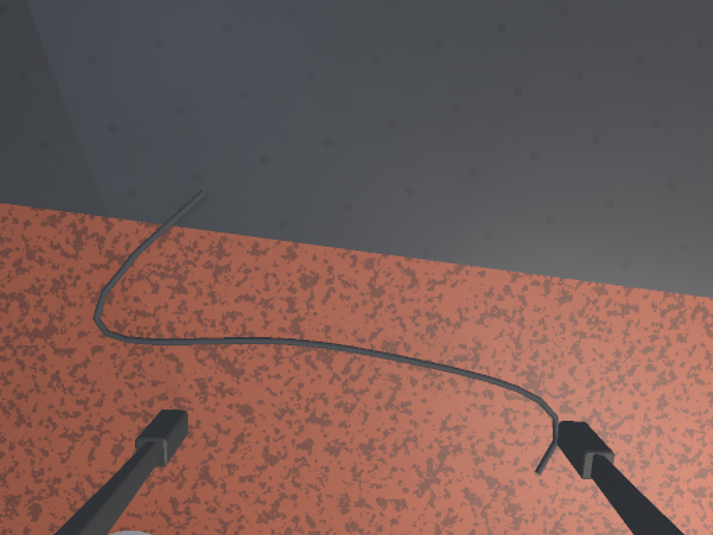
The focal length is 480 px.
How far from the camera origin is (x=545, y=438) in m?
0.278

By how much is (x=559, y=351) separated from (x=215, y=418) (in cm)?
19.7

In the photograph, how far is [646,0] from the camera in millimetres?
273

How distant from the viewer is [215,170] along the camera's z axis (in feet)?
0.861

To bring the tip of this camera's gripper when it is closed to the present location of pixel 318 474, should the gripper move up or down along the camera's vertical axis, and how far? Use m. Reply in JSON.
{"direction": "down", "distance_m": 0.068}

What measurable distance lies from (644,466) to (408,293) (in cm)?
17.2

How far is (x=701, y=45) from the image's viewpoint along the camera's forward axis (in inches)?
10.85

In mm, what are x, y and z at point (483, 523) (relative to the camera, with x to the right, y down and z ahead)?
(73, 147, 278)

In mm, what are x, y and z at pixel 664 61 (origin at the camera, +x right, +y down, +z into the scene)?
(175, -116, 275)

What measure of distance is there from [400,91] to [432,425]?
7.38 inches

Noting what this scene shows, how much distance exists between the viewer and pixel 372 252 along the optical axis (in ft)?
0.881

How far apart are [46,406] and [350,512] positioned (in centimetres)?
17.6

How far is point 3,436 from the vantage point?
26.1 centimetres

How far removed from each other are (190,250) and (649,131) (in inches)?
10.47

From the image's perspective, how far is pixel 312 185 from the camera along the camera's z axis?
0.872 ft

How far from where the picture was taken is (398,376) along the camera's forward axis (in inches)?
10.71

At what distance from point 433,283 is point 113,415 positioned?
19.0 cm

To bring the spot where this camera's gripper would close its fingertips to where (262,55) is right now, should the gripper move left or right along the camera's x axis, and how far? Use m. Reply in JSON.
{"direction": "left", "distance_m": 0.055}

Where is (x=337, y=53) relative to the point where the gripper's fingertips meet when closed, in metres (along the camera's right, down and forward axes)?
(-0.015, -0.164, 0.119)

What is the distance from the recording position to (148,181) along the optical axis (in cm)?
26.1

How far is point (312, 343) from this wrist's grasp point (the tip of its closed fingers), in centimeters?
12.4

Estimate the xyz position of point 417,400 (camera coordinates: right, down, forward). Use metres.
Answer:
(0.034, 0.075, 0.273)
